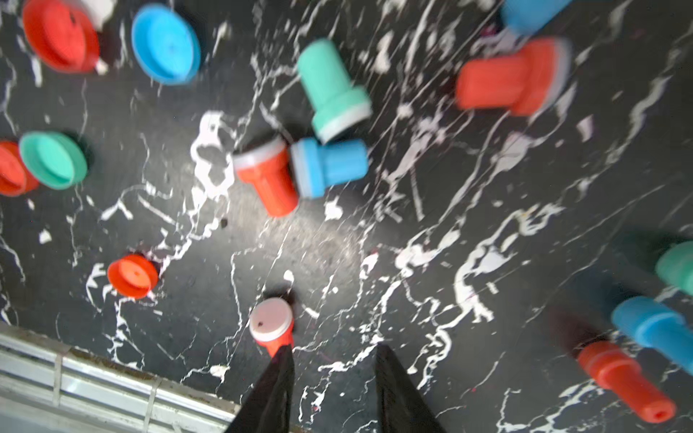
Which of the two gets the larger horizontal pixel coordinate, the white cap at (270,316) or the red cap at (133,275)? The white cap
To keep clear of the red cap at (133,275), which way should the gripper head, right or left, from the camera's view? Right
